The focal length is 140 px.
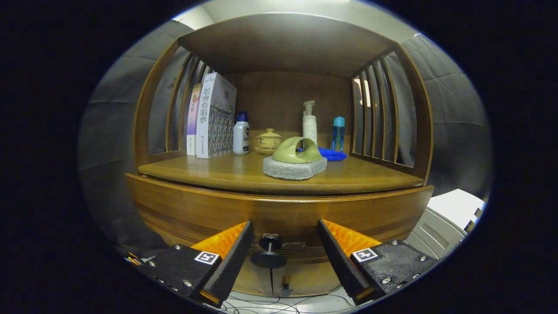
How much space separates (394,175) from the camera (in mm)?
207

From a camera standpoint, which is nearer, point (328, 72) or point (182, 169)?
point (182, 169)

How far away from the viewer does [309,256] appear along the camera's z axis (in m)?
0.15

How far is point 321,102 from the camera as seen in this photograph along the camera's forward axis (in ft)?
1.53

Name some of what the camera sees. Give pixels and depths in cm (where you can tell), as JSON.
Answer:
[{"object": "white bottle", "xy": [241, 135], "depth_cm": 35.7}, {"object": "blue bottle", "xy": [338, 130], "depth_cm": 39.7}, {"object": "small lidded cup", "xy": [269, 141], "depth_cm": 37.5}, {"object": "pump bottle", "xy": [309, 122], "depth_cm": 40.4}, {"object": "white box", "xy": [448, 217]}, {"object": "blue cloth", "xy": [331, 154], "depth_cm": 35.0}]

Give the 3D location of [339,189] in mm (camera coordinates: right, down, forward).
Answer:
(69, 38, 165)

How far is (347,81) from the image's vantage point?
439 mm

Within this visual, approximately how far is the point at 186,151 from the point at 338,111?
0.53 m

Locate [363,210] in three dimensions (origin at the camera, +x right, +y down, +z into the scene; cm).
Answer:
(9.7, 6.7, 14.5)

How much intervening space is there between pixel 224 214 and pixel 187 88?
37.9 centimetres

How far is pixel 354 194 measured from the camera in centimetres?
16.3

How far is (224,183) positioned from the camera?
0.16 metres

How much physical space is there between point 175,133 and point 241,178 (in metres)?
0.26

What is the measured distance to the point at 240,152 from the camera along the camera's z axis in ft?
1.20

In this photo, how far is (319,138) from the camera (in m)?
0.50

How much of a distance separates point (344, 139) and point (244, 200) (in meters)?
0.47

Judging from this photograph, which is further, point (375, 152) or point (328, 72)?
point (328, 72)

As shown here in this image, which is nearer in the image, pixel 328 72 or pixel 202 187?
pixel 202 187
